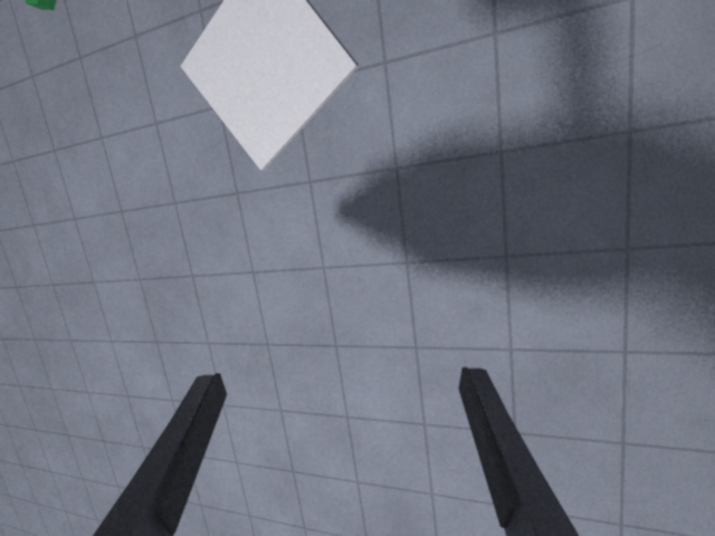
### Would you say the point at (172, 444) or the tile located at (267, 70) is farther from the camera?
tile located at (267, 70)

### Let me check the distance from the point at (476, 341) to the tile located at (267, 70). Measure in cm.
19.6

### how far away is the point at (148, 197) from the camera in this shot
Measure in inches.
10.2

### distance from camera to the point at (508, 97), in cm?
17.1

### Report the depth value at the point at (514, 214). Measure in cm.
18.3

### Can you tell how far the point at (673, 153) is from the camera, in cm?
15.6

